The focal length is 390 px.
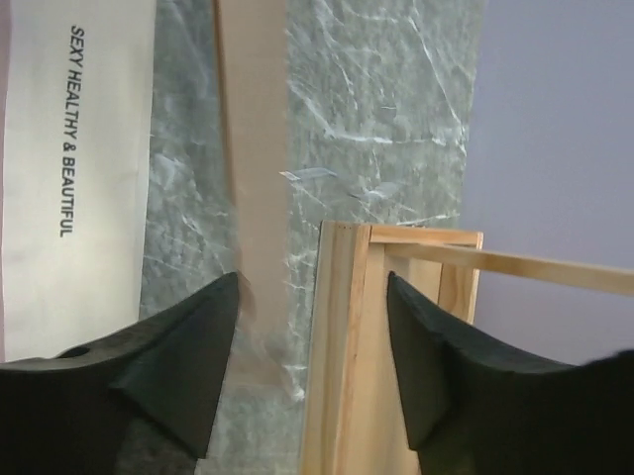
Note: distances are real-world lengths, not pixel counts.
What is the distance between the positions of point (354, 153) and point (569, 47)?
313 mm

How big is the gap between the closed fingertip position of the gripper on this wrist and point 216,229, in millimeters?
187

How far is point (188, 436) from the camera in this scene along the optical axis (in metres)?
0.099

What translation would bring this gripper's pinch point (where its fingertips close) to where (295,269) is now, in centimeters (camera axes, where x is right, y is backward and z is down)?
(-2.2, -22.4, 1.4)

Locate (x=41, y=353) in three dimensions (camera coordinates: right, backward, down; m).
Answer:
(-0.178, -0.242, 0.074)

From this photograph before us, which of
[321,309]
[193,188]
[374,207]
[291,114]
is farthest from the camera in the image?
[374,207]

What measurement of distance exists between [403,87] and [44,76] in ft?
1.139

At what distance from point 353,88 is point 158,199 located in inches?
8.86

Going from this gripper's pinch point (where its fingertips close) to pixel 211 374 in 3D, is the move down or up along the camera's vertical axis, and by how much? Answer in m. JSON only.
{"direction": "down", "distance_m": 0.024}

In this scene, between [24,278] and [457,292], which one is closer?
[24,278]

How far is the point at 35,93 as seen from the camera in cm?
22.4

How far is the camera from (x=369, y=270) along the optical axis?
43.4 cm

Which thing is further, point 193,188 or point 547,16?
point 547,16

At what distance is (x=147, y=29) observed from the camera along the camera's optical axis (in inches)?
10.37

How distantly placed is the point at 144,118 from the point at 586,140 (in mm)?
475

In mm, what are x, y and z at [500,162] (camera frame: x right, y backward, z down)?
(241, -530, -99)

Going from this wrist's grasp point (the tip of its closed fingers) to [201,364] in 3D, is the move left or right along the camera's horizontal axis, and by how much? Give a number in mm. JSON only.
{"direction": "left", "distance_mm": 29}

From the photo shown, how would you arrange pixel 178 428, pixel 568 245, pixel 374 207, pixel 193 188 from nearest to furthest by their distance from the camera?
pixel 178 428
pixel 193 188
pixel 374 207
pixel 568 245

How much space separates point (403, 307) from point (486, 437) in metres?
0.057

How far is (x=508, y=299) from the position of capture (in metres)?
0.515

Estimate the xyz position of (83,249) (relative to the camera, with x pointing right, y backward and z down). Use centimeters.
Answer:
(-15.7, -25.2, 0.9)

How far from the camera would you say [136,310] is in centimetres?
27.9

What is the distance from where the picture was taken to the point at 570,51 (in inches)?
18.59

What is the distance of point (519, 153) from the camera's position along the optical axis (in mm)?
512

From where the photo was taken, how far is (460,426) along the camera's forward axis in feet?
0.226

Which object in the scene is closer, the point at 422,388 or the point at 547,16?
the point at 422,388

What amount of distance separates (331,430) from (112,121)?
1.058ft
